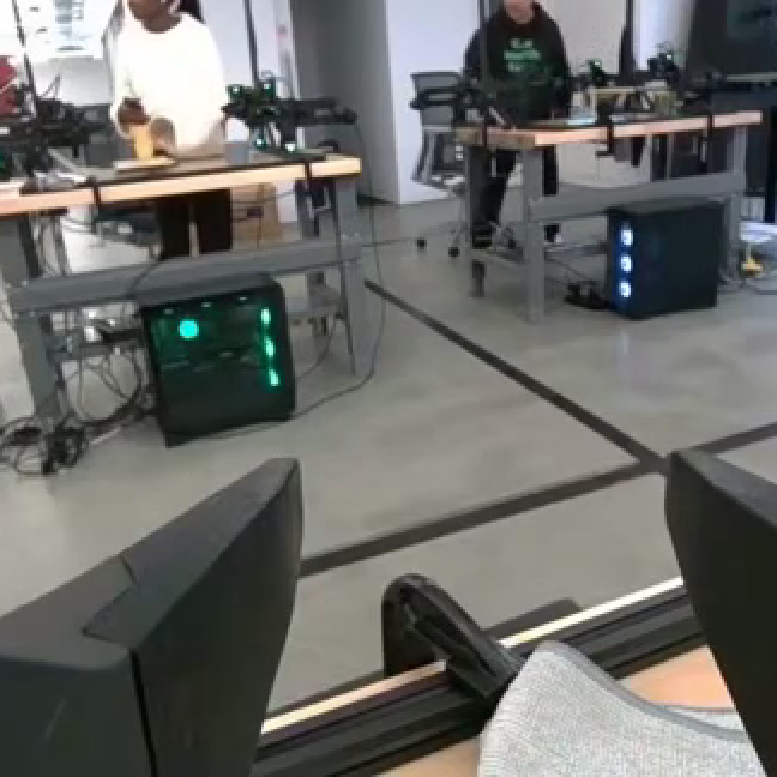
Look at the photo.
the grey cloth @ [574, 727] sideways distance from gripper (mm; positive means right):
50
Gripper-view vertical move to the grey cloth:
down
